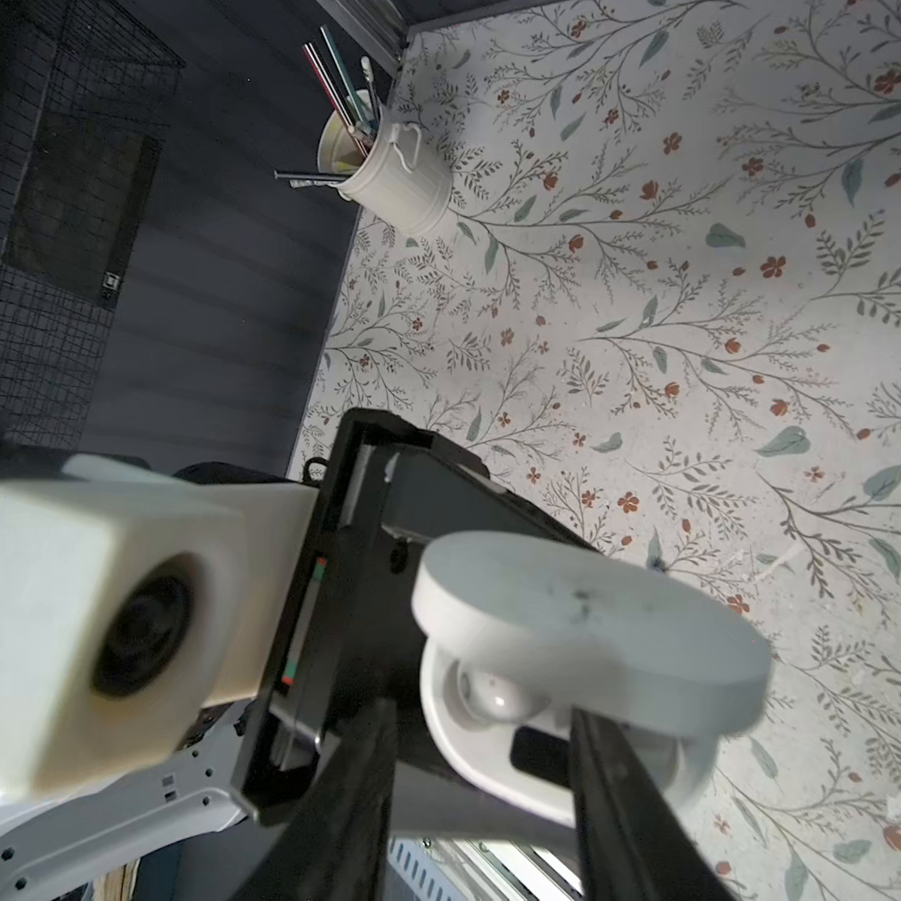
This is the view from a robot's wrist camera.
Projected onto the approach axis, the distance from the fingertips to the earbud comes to 5 millimeters.
